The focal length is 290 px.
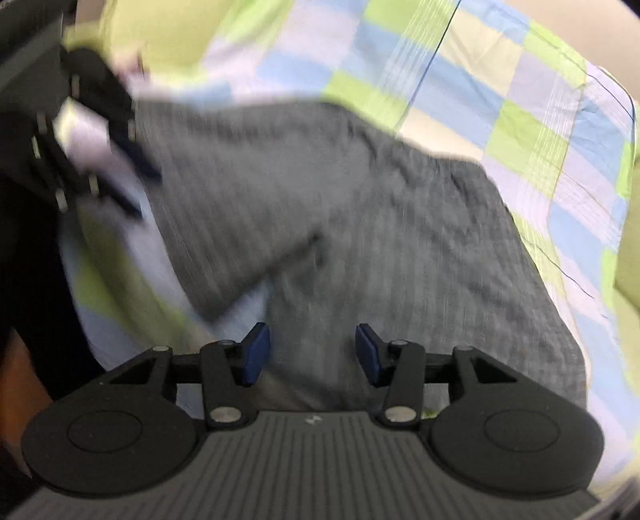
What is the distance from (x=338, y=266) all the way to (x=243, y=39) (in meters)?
0.663

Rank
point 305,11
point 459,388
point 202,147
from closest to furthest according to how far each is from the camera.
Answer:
point 459,388 < point 202,147 < point 305,11

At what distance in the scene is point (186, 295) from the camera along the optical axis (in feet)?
0.729

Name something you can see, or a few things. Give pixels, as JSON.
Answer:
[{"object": "grey cloth", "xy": [360, 224]}]

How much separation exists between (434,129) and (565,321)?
1.407 ft

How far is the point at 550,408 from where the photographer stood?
0.154ft

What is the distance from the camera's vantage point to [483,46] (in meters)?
0.445

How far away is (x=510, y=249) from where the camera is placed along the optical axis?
0.284 metres

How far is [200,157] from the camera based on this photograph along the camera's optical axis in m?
0.286

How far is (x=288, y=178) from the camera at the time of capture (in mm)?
282

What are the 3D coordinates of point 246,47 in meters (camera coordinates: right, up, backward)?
(-0.161, 0.504, -0.586)

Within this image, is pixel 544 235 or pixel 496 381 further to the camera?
pixel 544 235

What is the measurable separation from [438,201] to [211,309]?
263 millimetres

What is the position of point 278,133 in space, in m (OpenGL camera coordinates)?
(-0.043, 0.153, -0.352)

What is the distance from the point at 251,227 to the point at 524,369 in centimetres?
25.4

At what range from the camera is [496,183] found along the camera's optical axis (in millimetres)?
472

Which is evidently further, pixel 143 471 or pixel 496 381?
pixel 496 381

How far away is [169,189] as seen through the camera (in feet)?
0.816
